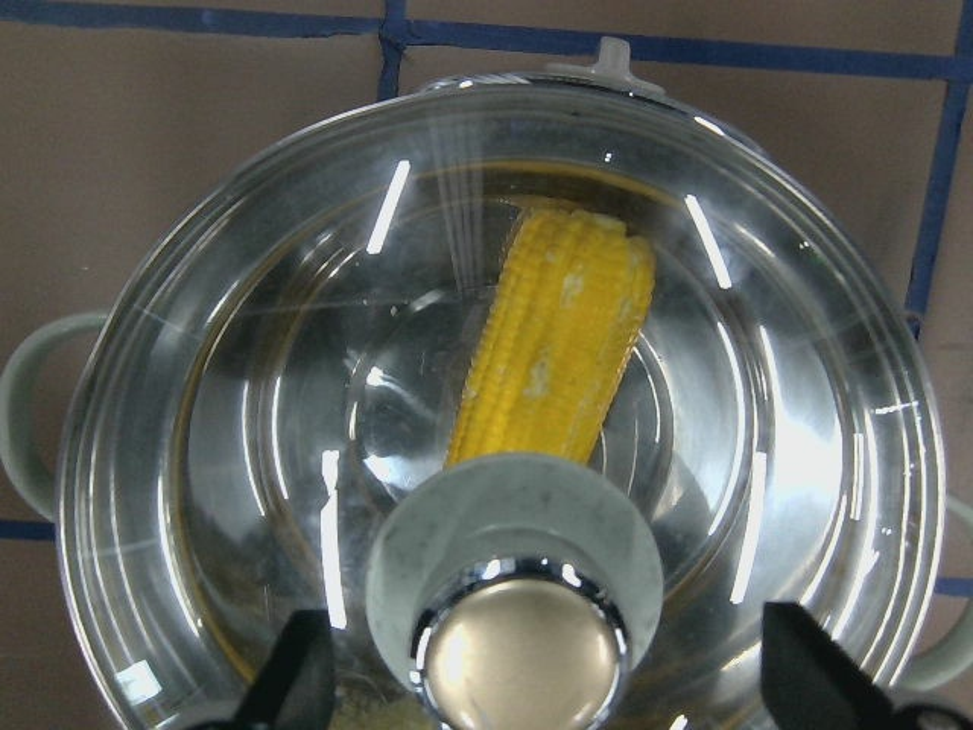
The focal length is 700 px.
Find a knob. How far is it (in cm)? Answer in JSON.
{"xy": [517, 648], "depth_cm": 13.8}
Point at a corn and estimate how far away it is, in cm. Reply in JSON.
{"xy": [554, 350], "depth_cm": 22.7}
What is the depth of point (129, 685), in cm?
20.4
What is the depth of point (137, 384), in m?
0.197
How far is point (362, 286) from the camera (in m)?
0.264
